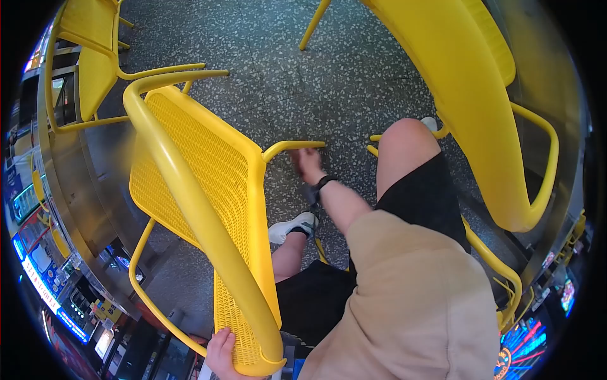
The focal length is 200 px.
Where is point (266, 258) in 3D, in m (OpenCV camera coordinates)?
(-0.053, 0.115, 0.272)

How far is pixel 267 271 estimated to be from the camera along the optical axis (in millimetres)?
252

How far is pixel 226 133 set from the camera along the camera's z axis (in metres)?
0.394

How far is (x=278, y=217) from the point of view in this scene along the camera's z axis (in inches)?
37.28

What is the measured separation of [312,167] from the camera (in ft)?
1.934

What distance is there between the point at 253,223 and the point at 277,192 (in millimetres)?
565

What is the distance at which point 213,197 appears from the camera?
465mm

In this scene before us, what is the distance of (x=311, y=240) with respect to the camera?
3.289 feet

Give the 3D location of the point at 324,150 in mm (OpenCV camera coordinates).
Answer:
(96, -125, 798)

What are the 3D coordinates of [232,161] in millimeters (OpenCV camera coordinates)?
(-156, -45, 419)

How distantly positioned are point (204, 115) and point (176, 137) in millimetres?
103

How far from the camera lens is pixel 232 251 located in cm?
13.2

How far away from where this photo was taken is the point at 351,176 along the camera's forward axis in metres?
0.841

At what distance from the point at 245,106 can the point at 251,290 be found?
29.83 inches

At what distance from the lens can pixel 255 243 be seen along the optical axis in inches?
11.71
